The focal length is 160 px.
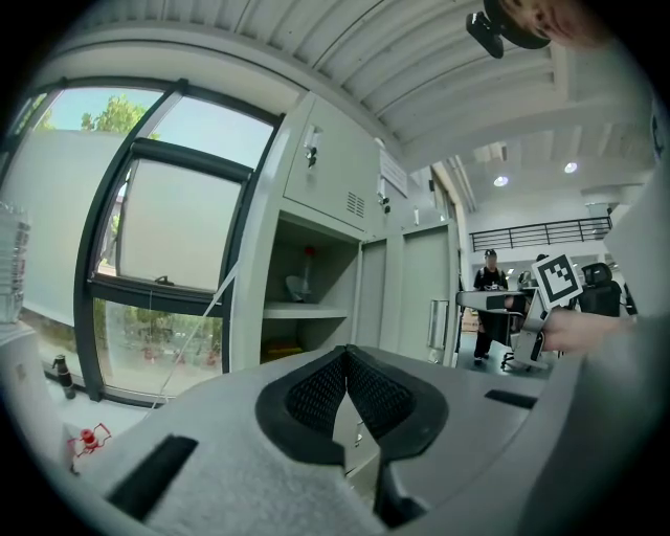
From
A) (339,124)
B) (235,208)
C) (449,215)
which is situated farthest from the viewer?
(449,215)

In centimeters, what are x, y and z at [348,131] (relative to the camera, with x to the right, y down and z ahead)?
(3.5, -47.0, 44.2)

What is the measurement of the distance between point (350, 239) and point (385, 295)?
0.183 m

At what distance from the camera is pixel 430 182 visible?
2233 mm

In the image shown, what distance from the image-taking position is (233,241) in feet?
2.580

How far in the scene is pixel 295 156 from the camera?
325 millimetres

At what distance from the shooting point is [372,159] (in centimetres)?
51.1

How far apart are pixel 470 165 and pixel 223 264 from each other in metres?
6.648

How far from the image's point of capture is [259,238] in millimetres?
275

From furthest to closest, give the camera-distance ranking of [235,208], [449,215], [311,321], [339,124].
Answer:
[449,215] > [235,208] > [311,321] > [339,124]

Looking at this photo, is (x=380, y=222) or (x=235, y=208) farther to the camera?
(x=235, y=208)

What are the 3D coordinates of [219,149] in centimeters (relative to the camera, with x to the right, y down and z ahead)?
(-79.3, -79.8, 75.9)

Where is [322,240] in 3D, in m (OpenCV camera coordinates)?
(-0.049, -0.092, 0.513)

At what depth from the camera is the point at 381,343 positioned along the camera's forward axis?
342mm

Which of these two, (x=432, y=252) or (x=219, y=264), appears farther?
(x=219, y=264)

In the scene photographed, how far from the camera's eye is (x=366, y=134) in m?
0.506

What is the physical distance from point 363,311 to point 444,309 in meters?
0.207

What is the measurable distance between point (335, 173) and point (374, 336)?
0.445 m

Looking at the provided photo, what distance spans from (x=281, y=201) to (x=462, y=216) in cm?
663.0

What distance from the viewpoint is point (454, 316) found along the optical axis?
0.774ft

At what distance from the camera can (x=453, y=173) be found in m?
3.923

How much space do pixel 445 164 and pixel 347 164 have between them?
5.091 m

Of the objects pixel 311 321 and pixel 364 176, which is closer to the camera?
pixel 364 176
